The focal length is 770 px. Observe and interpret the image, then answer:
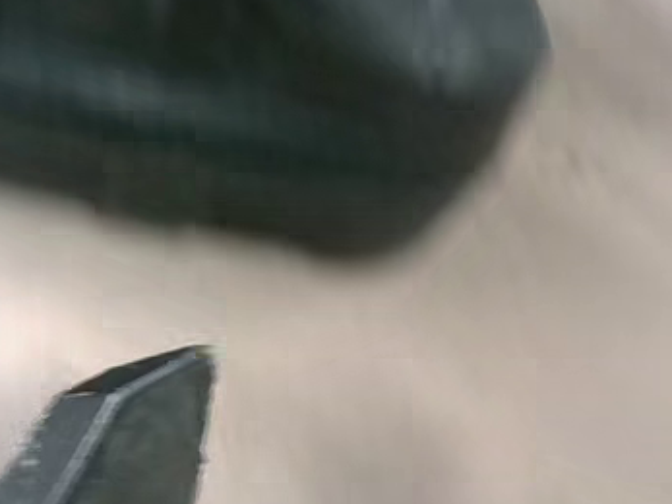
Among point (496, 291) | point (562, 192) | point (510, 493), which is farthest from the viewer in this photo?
point (562, 192)

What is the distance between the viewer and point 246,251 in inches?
5.89

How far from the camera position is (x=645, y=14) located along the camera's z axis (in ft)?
0.97

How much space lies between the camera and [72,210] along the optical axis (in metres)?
0.14

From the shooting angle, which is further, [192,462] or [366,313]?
[366,313]

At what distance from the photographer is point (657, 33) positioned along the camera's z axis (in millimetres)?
287

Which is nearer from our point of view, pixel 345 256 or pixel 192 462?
pixel 192 462

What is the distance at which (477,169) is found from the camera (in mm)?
156

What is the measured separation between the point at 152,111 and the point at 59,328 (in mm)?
39

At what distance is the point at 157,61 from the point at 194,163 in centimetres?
1.8

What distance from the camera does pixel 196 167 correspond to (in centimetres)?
14.0

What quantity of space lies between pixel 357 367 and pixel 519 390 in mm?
37

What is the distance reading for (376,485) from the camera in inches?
5.16

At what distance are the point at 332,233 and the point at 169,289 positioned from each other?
35 mm

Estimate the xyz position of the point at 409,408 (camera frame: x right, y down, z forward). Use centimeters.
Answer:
(1.4, 3.0, 14.3)

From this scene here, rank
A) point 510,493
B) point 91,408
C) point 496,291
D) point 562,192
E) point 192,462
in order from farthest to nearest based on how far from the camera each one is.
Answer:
point 562,192 → point 496,291 → point 510,493 → point 192,462 → point 91,408

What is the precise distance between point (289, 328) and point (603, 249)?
0.310ft

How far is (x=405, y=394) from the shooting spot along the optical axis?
145 millimetres

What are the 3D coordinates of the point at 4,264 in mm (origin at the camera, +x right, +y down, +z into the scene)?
(-54, 2, 130)

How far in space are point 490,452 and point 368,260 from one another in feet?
0.15

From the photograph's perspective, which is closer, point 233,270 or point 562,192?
point 233,270

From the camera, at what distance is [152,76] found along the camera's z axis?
132 mm

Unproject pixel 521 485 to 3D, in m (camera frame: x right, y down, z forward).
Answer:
(0.036, 0.045, 0.141)
